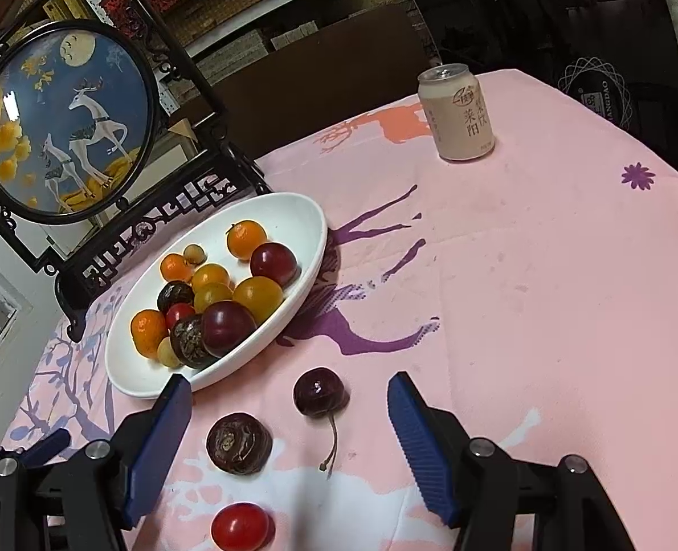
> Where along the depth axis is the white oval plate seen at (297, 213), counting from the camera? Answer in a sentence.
It's 13.5 inches away.
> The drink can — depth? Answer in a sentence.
The camera is 11.6 inches from the drink can.
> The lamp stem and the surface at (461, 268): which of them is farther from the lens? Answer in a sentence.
This image doesn't seem to have a lamp stem in it.
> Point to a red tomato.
(240, 528)
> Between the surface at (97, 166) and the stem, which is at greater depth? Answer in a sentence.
The surface at (97, 166) is further.
